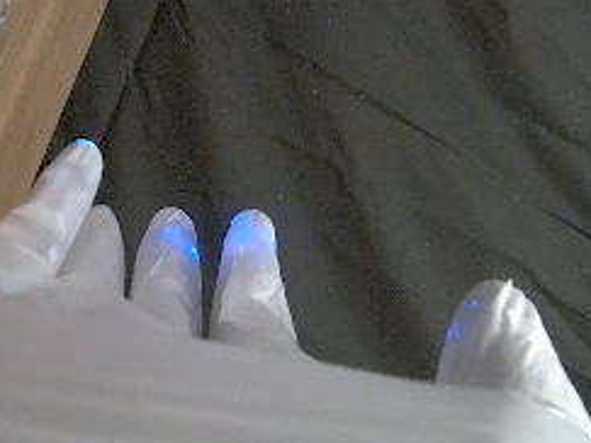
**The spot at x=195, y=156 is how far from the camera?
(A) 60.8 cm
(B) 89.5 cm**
A

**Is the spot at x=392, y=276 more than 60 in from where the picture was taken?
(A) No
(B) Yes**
A

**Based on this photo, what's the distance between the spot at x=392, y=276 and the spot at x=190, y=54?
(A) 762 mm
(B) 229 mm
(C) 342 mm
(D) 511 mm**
C

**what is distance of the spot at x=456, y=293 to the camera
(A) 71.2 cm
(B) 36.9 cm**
A

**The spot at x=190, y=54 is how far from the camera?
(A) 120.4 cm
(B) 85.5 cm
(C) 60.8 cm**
C

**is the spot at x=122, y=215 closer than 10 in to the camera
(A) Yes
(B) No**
B

